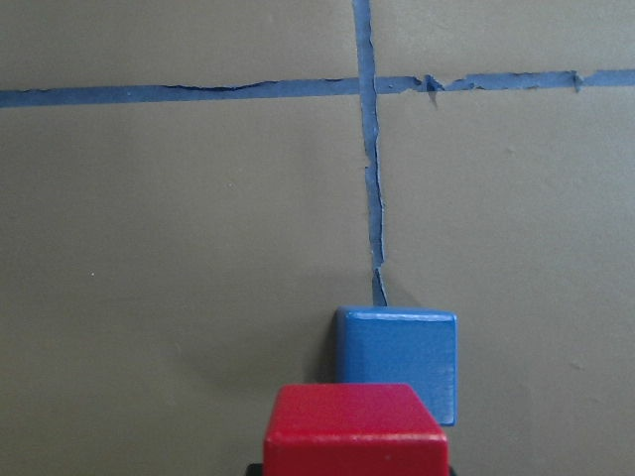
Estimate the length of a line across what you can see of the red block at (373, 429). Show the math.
True size ≈ 5.2 cm
Edge pixels: (267, 429), (442, 429)
Size in the image = 442 − 267 = 175 px
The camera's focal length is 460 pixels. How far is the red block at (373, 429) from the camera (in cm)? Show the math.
Distance from the camera = focal length × true size ÷ size in the image = 460 × 5.2 ÷ 175 = 13.7 cm
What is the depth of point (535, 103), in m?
0.272
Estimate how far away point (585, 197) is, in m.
0.268
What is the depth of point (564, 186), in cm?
26.8
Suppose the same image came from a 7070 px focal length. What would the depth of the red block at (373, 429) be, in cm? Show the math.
Distance from the camera = focal length × true size ÷ size in the image = 7070 × 5.2 ÷ 175 = 210.1 cm
